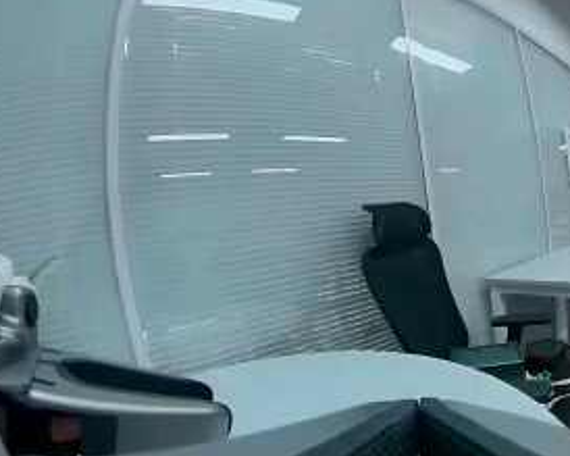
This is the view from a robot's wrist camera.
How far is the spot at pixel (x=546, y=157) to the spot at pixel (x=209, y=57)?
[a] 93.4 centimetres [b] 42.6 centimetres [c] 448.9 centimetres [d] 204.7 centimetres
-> d
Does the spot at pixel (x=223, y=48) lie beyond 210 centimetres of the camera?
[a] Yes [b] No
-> b
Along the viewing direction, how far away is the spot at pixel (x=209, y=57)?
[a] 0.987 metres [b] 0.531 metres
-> a
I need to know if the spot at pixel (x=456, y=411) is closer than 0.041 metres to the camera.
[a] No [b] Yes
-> a
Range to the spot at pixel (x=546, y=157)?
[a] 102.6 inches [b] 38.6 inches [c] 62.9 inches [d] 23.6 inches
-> c
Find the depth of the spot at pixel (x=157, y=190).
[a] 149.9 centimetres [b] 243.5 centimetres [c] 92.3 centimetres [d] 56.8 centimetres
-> c
